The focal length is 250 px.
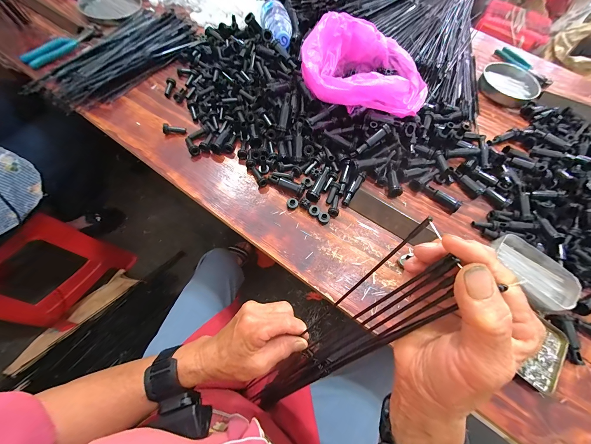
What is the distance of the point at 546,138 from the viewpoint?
50.6 cm

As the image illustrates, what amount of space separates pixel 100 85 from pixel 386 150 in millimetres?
551

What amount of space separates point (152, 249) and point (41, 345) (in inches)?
18.79

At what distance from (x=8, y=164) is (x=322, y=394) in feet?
2.74

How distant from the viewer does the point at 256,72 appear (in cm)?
50.4

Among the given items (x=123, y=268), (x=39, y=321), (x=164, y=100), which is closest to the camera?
(x=164, y=100)

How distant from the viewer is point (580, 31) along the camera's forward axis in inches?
46.46

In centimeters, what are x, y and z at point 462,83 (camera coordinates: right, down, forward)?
(37.5, -31.0, 57.0)

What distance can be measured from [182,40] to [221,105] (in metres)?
0.20

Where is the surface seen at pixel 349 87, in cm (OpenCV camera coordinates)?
(8.7, -21.6, 40.8)

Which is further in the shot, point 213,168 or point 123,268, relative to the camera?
point 123,268

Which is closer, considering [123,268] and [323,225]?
[323,225]

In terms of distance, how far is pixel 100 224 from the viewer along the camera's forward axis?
36.24 inches

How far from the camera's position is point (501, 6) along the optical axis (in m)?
1.26

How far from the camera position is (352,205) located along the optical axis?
0.43m

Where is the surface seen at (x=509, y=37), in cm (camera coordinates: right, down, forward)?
(100.4, -86.5, 118.8)

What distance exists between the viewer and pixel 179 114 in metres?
0.49

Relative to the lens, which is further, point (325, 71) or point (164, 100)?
point (164, 100)

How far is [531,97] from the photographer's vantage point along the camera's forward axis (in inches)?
22.84

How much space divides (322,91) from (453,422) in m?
0.44

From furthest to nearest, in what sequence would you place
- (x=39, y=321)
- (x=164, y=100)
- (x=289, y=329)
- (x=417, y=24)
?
(x=39, y=321) > (x=417, y=24) > (x=164, y=100) > (x=289, y=329)

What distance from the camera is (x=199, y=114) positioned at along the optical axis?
1.590ft

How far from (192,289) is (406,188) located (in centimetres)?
50.2
